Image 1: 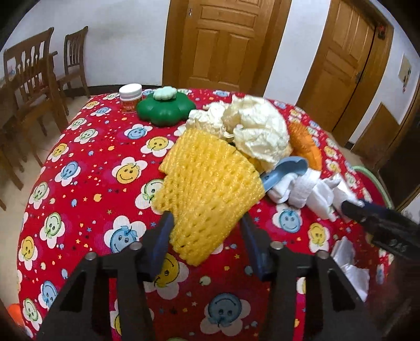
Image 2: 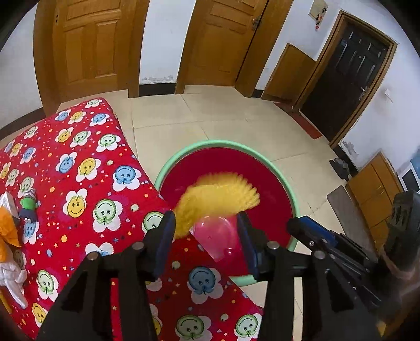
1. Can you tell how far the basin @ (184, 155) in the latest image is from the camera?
11in
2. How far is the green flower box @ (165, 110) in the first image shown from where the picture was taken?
8in
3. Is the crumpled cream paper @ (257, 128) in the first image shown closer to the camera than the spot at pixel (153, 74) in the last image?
yep
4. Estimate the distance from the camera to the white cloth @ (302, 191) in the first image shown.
5in
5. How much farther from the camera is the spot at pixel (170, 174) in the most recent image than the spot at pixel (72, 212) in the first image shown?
6in
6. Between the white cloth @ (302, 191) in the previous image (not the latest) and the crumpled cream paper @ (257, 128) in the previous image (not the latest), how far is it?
3in
